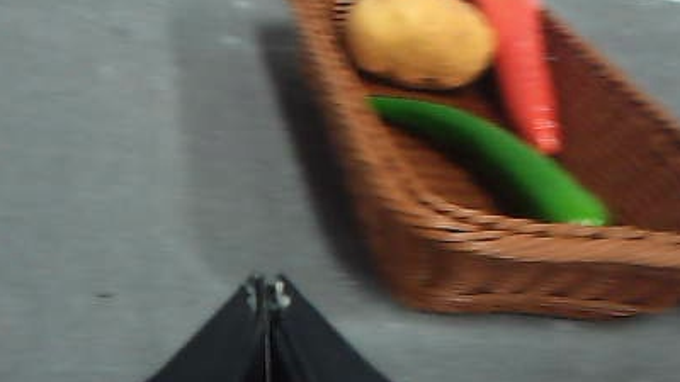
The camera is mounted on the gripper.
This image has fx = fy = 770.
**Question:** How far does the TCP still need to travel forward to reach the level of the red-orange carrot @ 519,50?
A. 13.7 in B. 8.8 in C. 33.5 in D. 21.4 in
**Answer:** A

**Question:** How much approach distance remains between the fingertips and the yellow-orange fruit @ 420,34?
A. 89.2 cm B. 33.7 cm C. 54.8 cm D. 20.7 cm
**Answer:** B

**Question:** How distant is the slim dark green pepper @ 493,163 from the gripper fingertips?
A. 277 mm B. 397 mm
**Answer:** A

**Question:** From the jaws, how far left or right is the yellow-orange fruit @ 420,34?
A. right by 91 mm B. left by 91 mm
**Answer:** A

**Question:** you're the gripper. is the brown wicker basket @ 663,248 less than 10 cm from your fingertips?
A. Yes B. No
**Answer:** B

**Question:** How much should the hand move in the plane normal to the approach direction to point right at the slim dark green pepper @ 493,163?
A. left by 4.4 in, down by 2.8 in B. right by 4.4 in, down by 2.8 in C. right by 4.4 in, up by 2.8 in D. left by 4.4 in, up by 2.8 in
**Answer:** B

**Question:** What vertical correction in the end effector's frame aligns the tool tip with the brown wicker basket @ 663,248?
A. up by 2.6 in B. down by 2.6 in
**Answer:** B

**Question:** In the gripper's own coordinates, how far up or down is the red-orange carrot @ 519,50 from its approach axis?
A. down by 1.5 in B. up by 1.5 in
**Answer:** A

